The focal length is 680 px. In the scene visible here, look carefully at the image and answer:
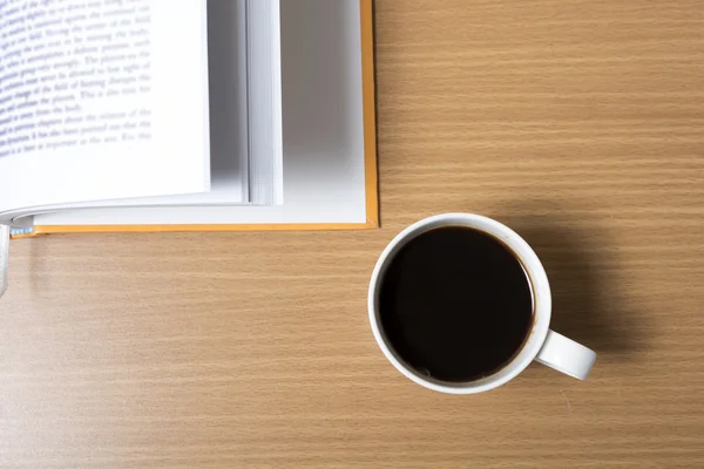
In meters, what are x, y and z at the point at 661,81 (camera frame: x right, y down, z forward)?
(0.21, -0.10, 0.46)

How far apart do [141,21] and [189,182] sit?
97 millimetres

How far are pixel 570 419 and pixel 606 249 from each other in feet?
0.38

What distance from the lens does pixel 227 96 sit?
1.34 ft

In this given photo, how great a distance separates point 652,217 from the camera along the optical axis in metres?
0.46

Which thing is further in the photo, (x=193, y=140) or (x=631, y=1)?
(x=631, y=1)

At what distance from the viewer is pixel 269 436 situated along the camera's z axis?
0.46 m

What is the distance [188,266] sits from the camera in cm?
47

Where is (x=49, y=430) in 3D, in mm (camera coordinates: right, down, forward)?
(-212, 138, 476)

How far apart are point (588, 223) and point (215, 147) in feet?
0.82

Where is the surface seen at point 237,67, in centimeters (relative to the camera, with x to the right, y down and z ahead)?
(-7, -10, 41)

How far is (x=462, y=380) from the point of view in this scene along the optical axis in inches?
16.8

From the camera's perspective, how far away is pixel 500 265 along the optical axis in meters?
0.43

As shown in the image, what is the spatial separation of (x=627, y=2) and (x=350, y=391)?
0.33 metres

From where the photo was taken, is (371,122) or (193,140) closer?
(193,140)

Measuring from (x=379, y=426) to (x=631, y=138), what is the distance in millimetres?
258

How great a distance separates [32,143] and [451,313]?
0.28 meters

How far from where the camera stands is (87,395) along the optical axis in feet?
1.55

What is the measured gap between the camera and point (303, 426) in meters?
0.46

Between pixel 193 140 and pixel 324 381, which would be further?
pixel 324 381

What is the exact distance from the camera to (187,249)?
1.55 feet
